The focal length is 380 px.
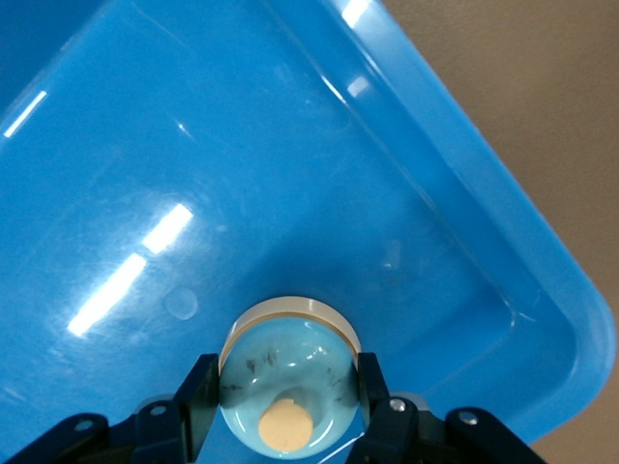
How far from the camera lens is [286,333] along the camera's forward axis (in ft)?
0.448

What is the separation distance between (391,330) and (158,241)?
111mm

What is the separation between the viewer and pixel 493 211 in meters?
0.117

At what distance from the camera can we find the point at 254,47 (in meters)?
0.143

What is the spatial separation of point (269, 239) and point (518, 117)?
0.369 ft

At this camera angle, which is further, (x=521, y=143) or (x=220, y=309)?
(x=220, y=309)

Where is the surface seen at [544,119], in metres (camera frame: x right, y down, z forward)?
(0.092, -0.045, 0.147)

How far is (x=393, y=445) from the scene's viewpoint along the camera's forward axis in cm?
8.8

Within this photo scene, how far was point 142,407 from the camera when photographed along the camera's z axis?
114mm

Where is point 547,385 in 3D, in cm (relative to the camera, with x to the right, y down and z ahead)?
(8.9, 5.7, 14.0)

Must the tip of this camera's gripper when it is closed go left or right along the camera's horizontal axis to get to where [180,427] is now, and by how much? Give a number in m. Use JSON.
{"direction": "left", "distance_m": 0.026}

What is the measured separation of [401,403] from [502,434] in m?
0.027

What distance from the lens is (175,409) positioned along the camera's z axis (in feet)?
0.372

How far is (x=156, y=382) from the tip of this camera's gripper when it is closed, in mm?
70

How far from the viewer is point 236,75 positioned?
0.146 metres

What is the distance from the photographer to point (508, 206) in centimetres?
11.6

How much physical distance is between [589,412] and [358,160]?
0.528 feet

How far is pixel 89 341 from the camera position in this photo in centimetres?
17.9

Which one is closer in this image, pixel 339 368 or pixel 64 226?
pixel 339 368

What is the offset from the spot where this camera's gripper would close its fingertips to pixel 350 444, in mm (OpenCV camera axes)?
(29, 41, 13)

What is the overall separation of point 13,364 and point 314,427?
158 millimetres

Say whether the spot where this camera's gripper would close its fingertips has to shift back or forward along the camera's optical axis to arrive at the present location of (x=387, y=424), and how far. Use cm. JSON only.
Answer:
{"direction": "back", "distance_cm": 6.1}

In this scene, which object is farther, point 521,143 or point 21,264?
point 21,264

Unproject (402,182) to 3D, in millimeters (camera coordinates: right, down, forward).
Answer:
(37, -21, 152)

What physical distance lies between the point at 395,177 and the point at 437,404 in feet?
0.333
